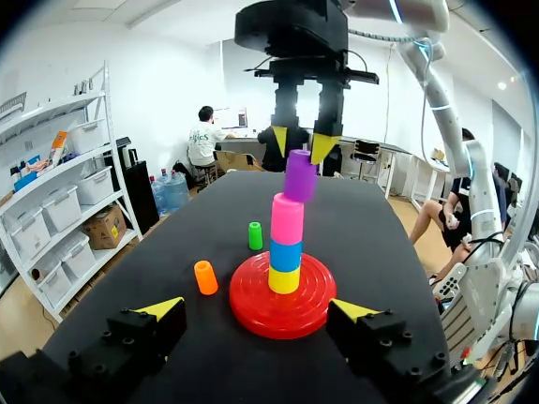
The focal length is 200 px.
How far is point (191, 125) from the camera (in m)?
2.469
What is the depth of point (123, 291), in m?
0.306
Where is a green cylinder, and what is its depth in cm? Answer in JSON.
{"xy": [256, 234], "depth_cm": 39.4}
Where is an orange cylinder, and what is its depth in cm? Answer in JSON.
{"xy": [203, 271], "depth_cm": 28.9}
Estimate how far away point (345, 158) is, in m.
2.327
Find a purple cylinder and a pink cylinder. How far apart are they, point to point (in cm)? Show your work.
Purple cylinder: pixel (299, 180), depth ≈ 20.0 cm
Pink cylinder: pixel (287, 211), depth ≈ 21.3 cm
Offset in the image plane ≈ 3.4 cm
Depth offset = 21.3 − 20.0 = 1.3 cm
Total distance = √(offset in the image plane² + depth offset²) = √(3.4² + 1.3²) = 3.6 cm
